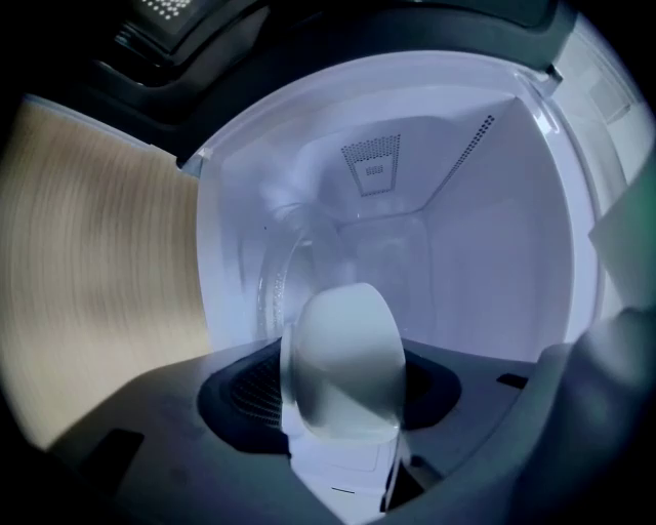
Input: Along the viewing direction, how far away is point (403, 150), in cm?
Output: 11.9
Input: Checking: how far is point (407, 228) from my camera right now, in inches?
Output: 10.6
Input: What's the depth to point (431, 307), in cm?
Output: 25.2
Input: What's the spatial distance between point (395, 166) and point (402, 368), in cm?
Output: 18.1
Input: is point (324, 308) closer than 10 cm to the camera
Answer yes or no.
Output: yes
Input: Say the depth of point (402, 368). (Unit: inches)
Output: 2.4
